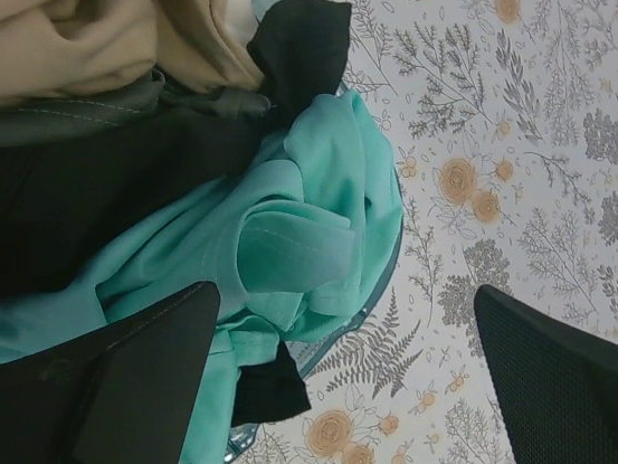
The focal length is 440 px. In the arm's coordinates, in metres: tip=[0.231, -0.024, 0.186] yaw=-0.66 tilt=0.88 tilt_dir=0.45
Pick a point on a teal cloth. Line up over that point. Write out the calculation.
Teal cloth: at (294, 240)
Spot straight below the gripper: (319, 284)
Error right in the picture ~ -0.008 m
Error up in the picture ~ 0.017 m
Picture right, in the arm's axes = (cos(yaw), sin(yaw)) = (cos(-0.66), sin(-0.66)) = (0.790, -0.613)
Picture up, in the arm's axes = (-sin(yaw), cos(yaw)) = (0.613, 0.790)
Move = error right * picture right + error up * picture up = -0.008 * (0.790, -0.613) + 0.017 * (0.613, 0.790) = (0.004, 0.018) m
Goal = tip + move = (0.231, -0.024) + (0.004, 0.018) = (0.235, -0.006) m
Distance to move = sqrt(0.004**2 + 0.018**2) = 0.018 m
Lined up already (within 0.02 m)? 0.018 < 0.02, so yes
